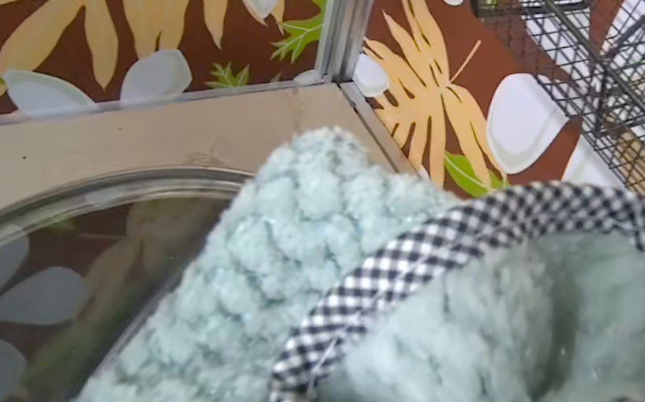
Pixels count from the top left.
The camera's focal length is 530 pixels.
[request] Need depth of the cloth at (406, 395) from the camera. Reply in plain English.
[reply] Its depth is about 7.7cm.
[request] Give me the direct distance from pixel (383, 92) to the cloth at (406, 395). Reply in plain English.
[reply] Just about 63.8cm.
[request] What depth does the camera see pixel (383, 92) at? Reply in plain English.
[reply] Maybe 69.2cm.
